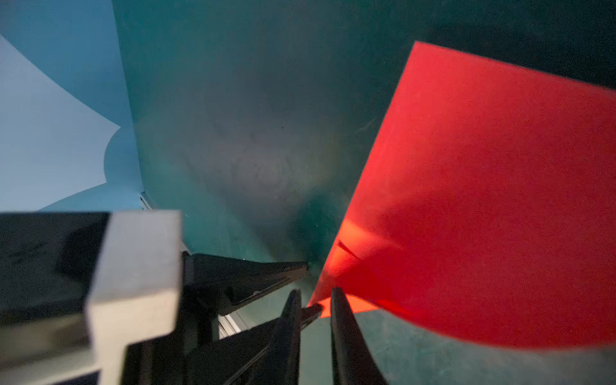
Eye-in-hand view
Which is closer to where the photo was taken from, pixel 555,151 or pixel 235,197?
The closer one is pixel 555,151.
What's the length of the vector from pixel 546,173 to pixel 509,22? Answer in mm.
Around 50 millimeters, point to point.
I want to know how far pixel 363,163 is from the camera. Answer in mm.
About 119 millimeters from the camera.
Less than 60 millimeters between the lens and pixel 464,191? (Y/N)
N
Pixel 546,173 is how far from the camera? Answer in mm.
I'd say 73 millimeters.
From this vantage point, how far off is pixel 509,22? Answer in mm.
I'd estimate 73 millimeters.
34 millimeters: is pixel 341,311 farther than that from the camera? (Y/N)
Y
